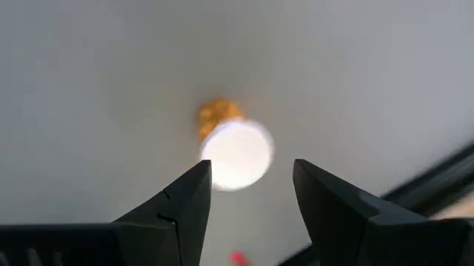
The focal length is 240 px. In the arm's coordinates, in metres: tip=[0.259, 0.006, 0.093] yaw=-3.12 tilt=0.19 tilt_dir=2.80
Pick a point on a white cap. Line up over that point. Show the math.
White cap: pixel (238, 144)
Going straight down, the gripper lands at: (244, 146)
Gap right in the picture ≈ -0.003 m
Gap up in the picture ≈ 0.001 m
Picture right, in the arm's axes = (cos(yaw), sin(yaw)) = (cos(-3.12), sin(-3.12)) = (-1.000, -0.022)
Picture up, in the arm's axes = (-sin(yaw), cos(yaw)) = (0.022, -1.000)
Move = gap right * picture right + gap up * picture up = -0.003 * (-1.000, -0.022) + 0.001 * (0.022, -1.000) = (0.003, -0.001) m
New position = tip + move = (0.259, 0.006) + (0.003, -0.001) = (0.262, 0.005) m
Distance to move = sqrt(0.003^2 + (-0.001)^2) = 0.003 m
Lined up already (within 0.02 m)? 0.003 < 0.02, so yes
